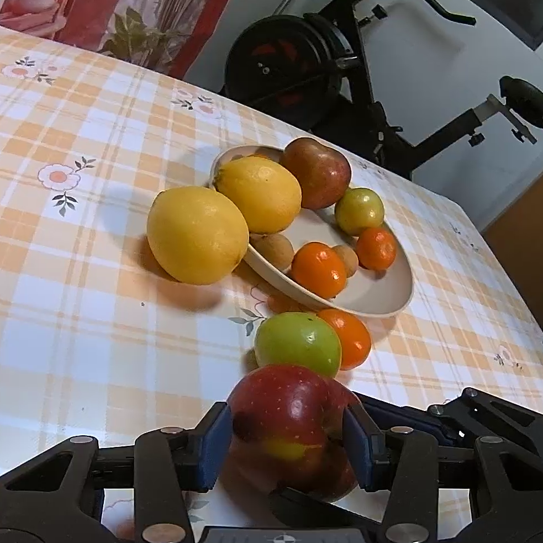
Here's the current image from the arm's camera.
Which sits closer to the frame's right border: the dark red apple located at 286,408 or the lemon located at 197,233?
the dark red apple
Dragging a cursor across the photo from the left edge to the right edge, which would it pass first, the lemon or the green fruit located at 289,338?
the lemon
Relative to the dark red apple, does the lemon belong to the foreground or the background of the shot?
the background
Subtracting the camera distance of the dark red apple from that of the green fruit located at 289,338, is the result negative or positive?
positive
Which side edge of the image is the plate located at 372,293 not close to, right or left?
left
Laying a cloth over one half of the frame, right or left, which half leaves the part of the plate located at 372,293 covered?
right
